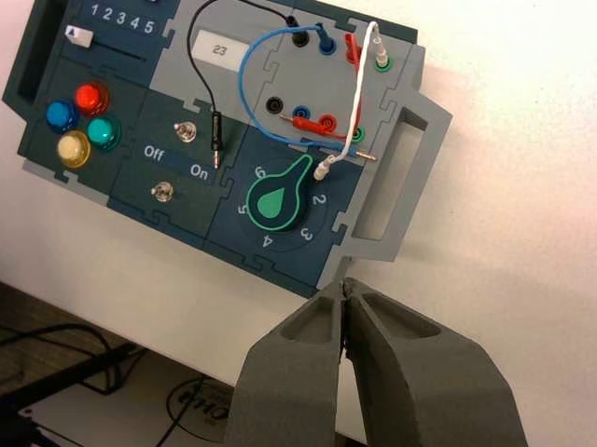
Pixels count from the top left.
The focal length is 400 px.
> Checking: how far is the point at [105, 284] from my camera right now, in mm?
432
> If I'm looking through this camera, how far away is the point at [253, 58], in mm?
327
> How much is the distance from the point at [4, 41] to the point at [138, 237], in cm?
28.0
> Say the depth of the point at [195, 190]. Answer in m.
0.339
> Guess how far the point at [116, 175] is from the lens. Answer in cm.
36.1
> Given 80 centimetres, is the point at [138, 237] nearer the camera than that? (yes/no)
Yes.
